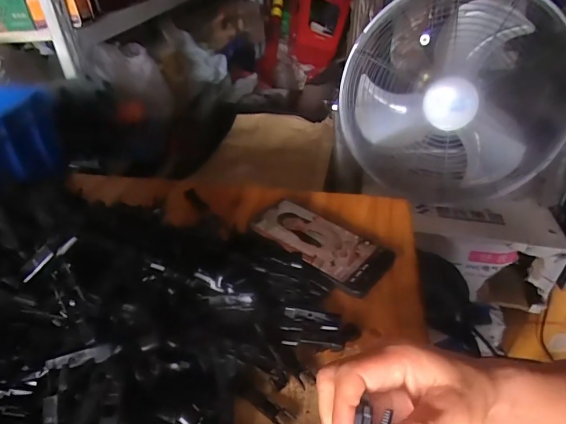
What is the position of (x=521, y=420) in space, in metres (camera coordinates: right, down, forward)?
(0.168, 0.147, 0.279)

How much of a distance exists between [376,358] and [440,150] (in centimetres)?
68.8

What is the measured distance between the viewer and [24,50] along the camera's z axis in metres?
1.421

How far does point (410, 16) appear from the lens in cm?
71.6

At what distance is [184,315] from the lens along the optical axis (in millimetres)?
326

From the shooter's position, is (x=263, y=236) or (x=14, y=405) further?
(x=263, y=236)

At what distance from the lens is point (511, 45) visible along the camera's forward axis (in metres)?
0.702

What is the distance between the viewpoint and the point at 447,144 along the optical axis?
0.814 m

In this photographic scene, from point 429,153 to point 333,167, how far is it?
0.756 feet

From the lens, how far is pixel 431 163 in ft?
2.812

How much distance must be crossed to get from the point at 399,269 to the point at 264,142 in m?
0.954

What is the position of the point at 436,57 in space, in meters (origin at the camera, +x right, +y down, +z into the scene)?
(0.270, -0.271, 0.698)

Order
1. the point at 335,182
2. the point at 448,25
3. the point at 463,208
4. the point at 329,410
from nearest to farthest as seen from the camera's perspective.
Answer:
the point at 329,410 < the point at 448,25 < the point at 463,208 < the point at 335,182

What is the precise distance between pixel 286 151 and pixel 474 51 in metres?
0.623

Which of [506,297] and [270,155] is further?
[270,155]

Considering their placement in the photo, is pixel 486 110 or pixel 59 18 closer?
pixel 486 110

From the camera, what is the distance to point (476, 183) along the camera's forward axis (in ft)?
2.788

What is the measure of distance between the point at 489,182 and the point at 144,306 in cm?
78.1

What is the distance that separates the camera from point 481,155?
2.620ft

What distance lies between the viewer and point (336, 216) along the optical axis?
492 millimetres

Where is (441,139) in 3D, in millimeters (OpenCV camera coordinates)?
(322, -149, 811)

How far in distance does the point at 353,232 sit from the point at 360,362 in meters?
0.246

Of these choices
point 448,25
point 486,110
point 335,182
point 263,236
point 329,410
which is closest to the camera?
point 329,410
